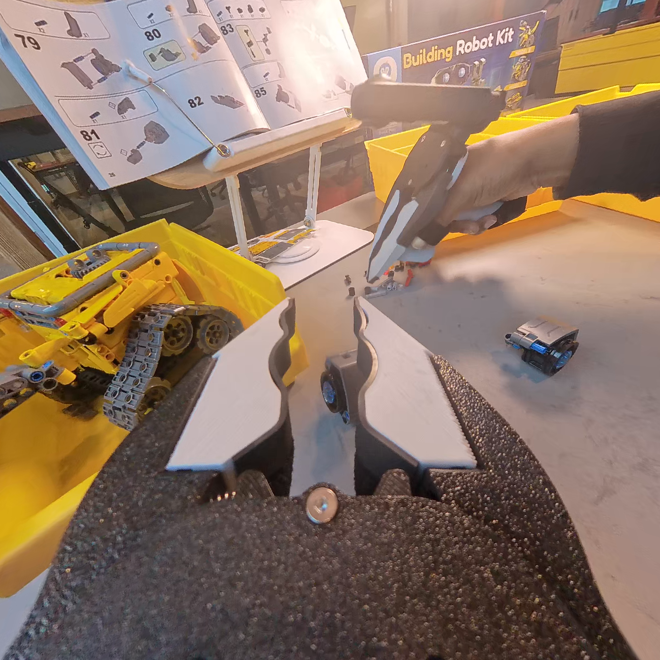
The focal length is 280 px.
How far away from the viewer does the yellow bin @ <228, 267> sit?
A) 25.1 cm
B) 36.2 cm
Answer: A
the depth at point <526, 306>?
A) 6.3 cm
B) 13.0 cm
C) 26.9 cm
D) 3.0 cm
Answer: C
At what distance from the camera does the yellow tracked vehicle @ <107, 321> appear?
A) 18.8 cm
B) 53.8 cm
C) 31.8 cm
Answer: A
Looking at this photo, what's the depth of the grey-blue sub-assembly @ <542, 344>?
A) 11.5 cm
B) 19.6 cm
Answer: B
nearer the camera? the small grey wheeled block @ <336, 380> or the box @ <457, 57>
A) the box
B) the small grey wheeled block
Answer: B
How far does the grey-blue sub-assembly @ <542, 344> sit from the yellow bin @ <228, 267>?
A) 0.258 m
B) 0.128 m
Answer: A
